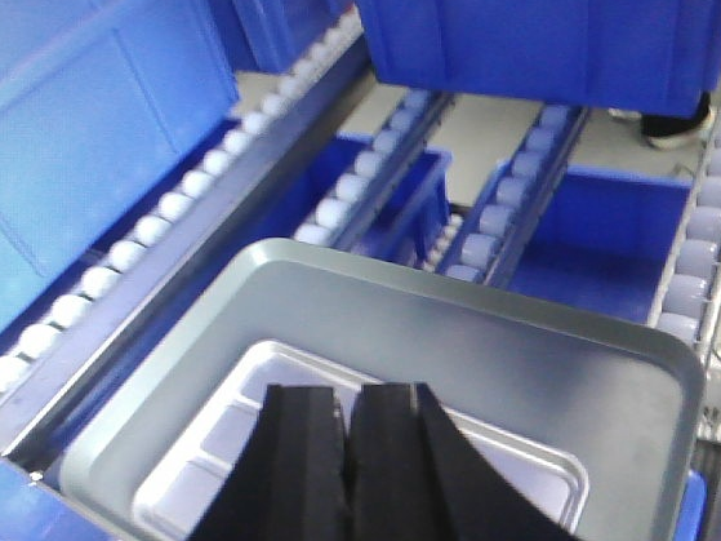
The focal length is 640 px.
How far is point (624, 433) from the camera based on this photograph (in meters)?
0.366

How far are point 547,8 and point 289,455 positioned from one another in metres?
0.516

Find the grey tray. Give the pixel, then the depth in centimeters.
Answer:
(547, 378), 39.7 centimeters

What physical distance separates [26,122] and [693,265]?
1.691 ft

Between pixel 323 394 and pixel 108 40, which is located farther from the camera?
pixel 108 40

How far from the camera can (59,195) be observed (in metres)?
0.539

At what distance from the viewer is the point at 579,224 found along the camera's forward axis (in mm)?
1128

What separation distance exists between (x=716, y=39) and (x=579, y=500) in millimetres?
357

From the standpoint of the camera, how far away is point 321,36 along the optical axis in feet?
2.427

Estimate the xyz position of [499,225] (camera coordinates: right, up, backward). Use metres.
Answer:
(0.116, 0.038, -0.535)

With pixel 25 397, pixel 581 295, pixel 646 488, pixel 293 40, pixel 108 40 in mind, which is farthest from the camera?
pixel 581 295

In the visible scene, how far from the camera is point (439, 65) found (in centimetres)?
61.0

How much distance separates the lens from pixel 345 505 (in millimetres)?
82

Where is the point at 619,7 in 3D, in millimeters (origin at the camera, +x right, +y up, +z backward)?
(197, 201, -491)

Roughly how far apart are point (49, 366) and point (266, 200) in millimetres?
230

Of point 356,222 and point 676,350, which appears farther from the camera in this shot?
point 356,222

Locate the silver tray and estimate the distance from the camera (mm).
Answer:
[205, 475], 404 mm

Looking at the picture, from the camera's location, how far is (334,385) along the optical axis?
1.377 feet

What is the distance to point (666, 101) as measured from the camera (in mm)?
528
